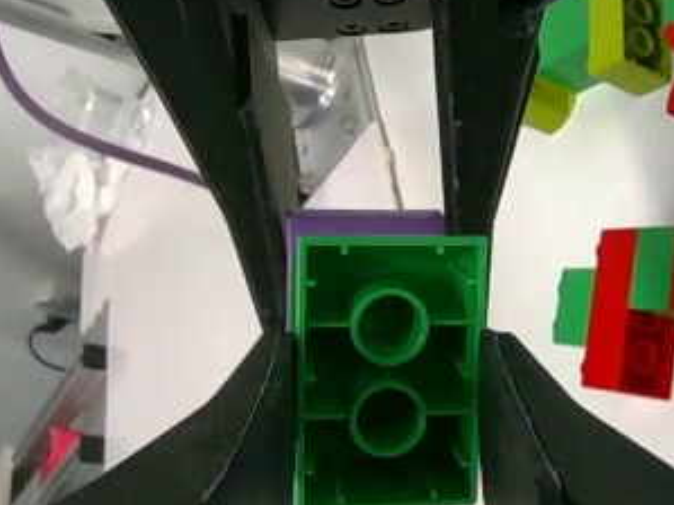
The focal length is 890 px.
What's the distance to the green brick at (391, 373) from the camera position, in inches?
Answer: 6.0 in
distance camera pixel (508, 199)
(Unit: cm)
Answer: 45.2 cm
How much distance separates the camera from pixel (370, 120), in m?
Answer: 0.592 m
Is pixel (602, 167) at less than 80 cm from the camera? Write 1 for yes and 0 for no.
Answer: 1
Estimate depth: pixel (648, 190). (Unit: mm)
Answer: 372 mm
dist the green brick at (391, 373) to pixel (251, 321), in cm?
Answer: 53.8 cm
